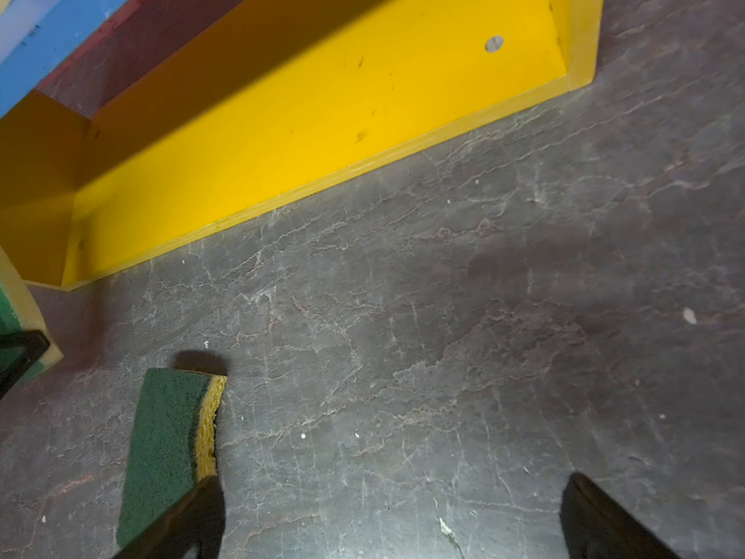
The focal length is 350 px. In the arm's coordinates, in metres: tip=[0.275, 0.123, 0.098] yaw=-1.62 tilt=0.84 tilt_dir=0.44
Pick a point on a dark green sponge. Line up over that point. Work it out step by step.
Dark green sponge: pixel (161, 444)
Where the gripper would land: (470, 458)
Offset right in the image: about -0.203 m
Offset up in the image: about -0.004 m
Image right, in the arm's axes = (cos(yaw), sin(yaw)) = (cos(-1.62), sin(-1.62)) = (-0.049, -0.999)
Image up, in the arm's axes = (-sin(yaw), cos(yaw)) = (0.999, -0.049)
Move = offset right * image right + offset up * image up = -0.203 * (-0.049, -0.999) + (-0.004) * (0.999, -0.049) = (0.006, 0.203) m
Goal = tip + move = (0.275, 0.123) + (0.006, 0.203) = (0.281, 0.326) m
Distance to move = sqrt(0.006^2 + 0.203^2) = 0.203 m
Lined up to begin with (within 0.02 m)? 0.203 >= 0.02, so no
